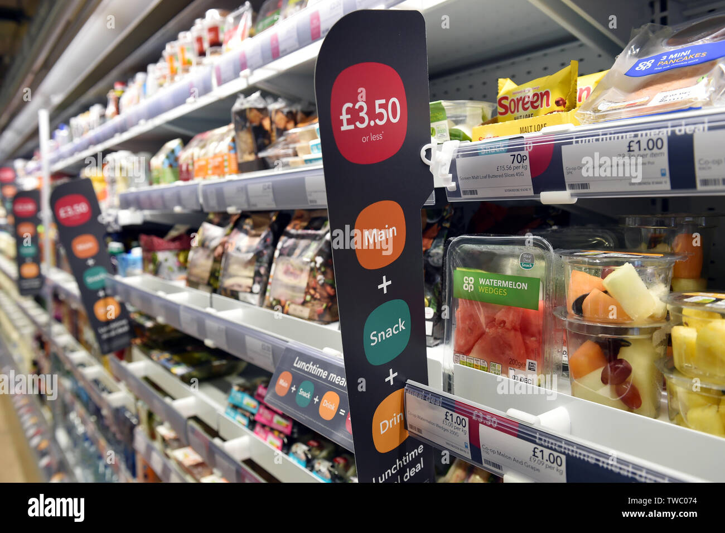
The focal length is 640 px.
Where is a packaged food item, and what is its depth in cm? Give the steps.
Pixel: (500, 306)
Edges: (492, 236), (510, 377)
Apparent size = sqrt((510 - 492)**2 + (377 - 236)**2) = 142 px
Physical size ~ 15.5 cm
Distance from the camera = focal length * physical size / apparent size = 640 * 15.5 / 142 = 69.9 cm
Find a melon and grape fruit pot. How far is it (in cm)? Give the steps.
Pixel: (617, 374)
Edges: (569, 356), (659, 389)
Apparent size = sqrt((659 - 569)**2 + (389 - 356)**2) = 96 px
Physical size ~ 9.1 cm
Distance from the camera = focal length * physical size / apparent size = 640 * 9.1 / 96 = 60.7 cm
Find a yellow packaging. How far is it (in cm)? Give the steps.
Pixel: (522, 125)
Edges: (472, 134), (575, 116)
Apparent size = sqrt((575 - 472)**2 + (134 - 116)**2) = 105 px
Physical size ~ 11.4 cm
Distance from the camera = focal length * physical size / apparent size = 640 * 11.4 / 105 = 69.5 cm
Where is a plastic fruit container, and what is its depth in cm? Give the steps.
Pixel: (617, 285)
Edges: (565, 283), (669, 288)
Apparent size = sqrt((669 - 565)**2 + (288 - 283)**2) = 104 px
Physical size ~ 9.9 cm
Distance from the camera = focal length * physical size / apparent size = 640 * 9.9 / 104 = 60.9 cm
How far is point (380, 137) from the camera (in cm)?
62.9
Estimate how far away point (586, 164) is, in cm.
58.4
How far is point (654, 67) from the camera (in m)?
0.617
